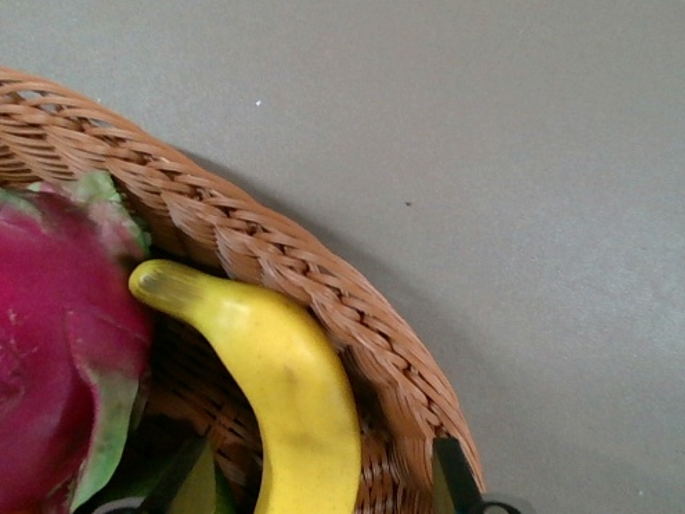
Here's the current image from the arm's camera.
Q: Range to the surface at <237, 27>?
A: 25 cm
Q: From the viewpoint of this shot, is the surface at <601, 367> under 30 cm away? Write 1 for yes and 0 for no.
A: 1
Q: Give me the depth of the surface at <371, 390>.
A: 20 cm
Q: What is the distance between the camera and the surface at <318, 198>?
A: 25 cm
